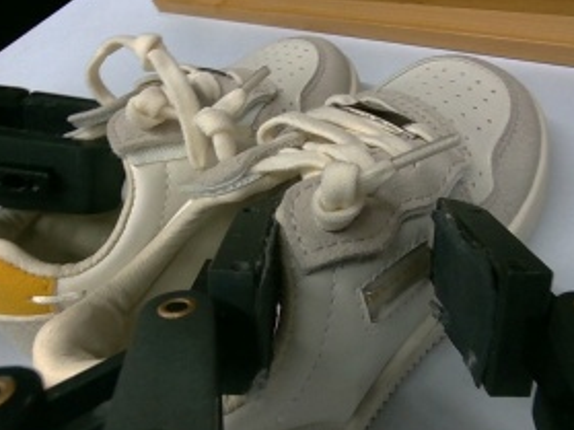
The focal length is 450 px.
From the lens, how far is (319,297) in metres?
0.08

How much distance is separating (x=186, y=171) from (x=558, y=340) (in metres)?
0.08

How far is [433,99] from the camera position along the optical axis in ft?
0.42

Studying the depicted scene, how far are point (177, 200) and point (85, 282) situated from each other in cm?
2.6

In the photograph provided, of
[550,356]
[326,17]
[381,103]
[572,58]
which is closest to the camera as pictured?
[550,356]

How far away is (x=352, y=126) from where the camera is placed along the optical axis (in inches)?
3.92

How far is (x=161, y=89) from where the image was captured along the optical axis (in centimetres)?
12.1

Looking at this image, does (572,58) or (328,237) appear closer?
(328,237)

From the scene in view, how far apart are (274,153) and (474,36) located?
0.14 metres

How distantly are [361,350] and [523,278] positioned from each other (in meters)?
0.03

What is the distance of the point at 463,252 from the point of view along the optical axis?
3.00 inches

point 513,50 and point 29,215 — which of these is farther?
point 513,50

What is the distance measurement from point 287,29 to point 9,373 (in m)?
0.25

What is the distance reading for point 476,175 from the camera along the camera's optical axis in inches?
4.13

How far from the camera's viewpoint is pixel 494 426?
11.1 centimetres

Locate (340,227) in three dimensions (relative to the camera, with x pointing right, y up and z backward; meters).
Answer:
(0.010, -0.002, -0.080)

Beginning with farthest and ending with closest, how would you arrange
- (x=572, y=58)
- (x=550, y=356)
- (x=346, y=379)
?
(x=572, y=58) → (x=346, y=379) → (x=550, y=356)

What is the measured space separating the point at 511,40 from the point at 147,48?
146mm

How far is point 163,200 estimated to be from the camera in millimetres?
103

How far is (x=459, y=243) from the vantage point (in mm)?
78

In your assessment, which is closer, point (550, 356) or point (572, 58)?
point (550, 356)

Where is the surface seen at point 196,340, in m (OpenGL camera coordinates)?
(-0.012, -0.017, -0.062)

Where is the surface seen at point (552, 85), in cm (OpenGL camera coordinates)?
(10.5, 5.2, -16.9)
